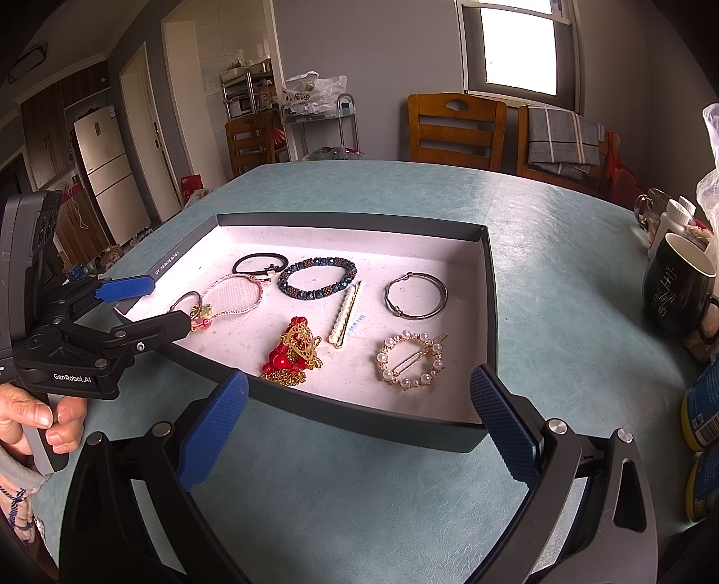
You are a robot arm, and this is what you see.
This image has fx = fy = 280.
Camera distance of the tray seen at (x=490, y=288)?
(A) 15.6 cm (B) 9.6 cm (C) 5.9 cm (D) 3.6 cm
(A)
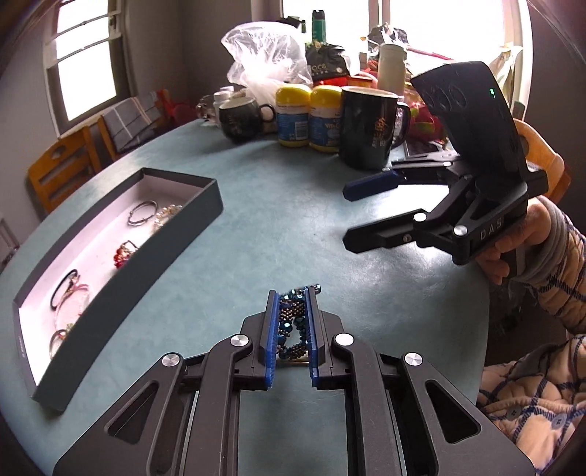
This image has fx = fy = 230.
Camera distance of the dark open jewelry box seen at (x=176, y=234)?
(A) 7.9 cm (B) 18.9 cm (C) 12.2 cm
(B)
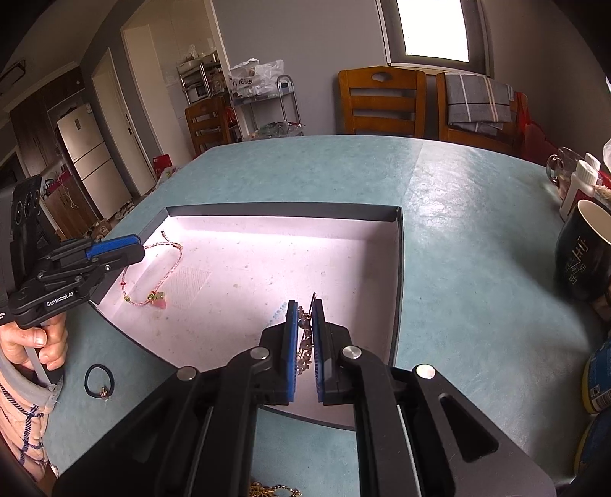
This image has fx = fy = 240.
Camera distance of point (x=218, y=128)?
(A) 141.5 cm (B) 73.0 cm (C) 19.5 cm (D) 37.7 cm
(A)
